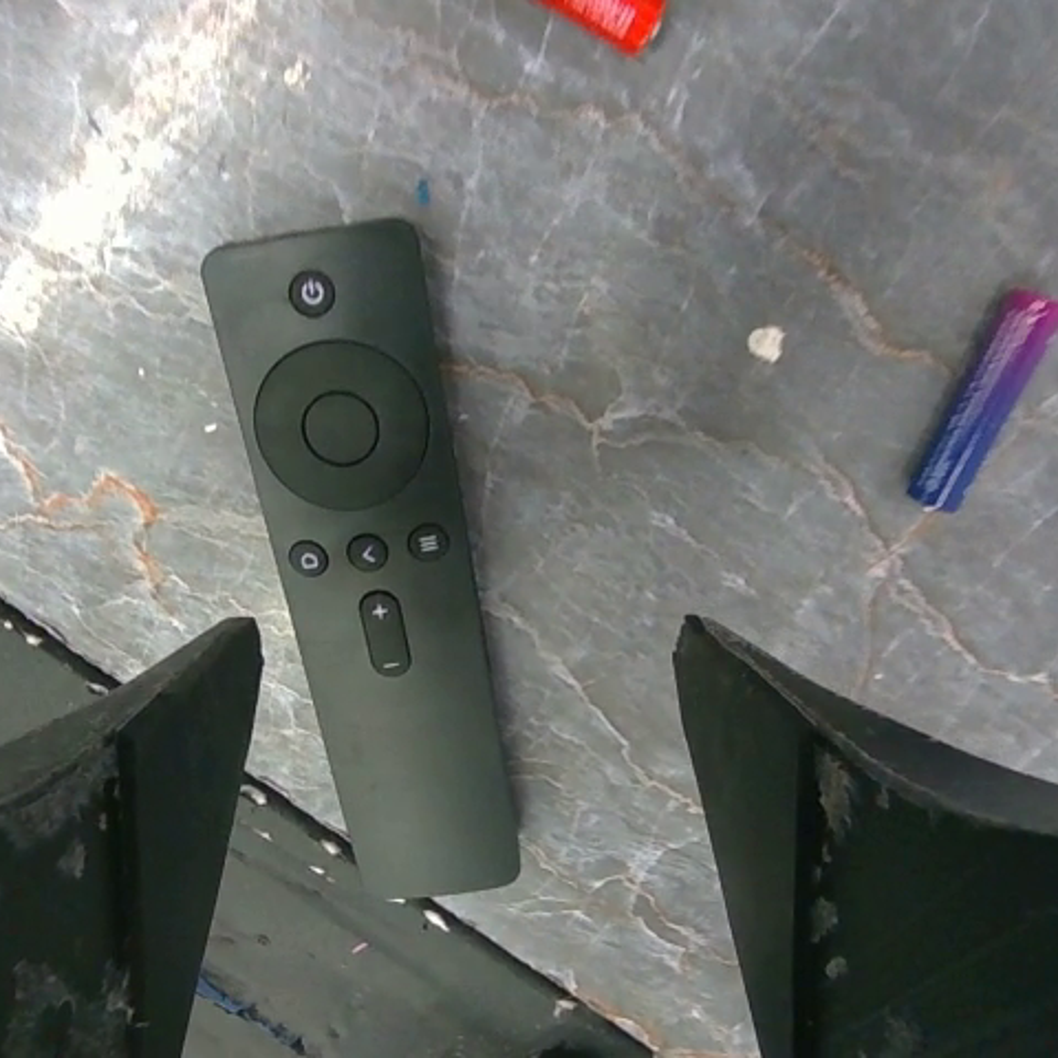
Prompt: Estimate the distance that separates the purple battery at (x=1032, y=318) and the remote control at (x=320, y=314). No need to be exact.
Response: Straight line: 13 cm.

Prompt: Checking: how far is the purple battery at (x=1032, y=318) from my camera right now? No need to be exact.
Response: Close to 16 cm.

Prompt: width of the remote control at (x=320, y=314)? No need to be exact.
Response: Probably around 4 cm.

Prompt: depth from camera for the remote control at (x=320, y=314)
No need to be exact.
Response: The depth is 15 cm.

